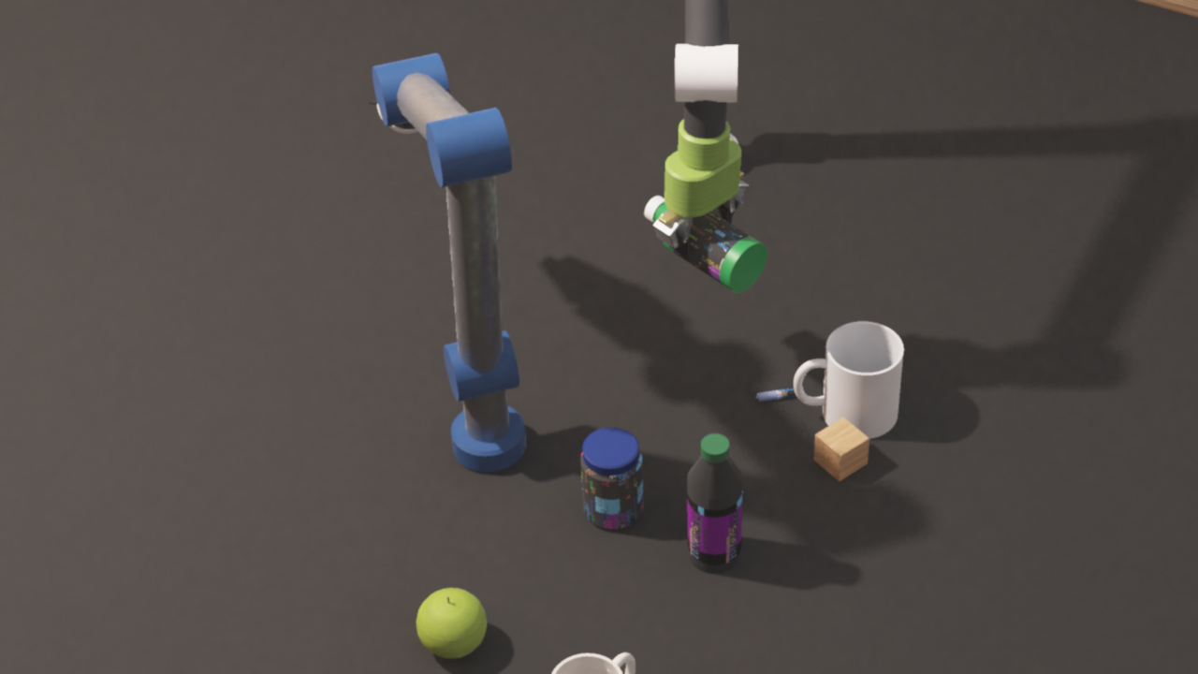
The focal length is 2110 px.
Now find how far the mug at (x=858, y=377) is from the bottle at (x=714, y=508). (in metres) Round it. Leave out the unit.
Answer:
0.3
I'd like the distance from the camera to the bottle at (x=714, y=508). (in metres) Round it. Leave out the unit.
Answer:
2.2
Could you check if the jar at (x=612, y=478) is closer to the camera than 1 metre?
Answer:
no
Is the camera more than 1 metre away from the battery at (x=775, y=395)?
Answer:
yes
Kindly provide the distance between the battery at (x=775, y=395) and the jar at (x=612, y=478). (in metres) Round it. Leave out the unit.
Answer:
0.3
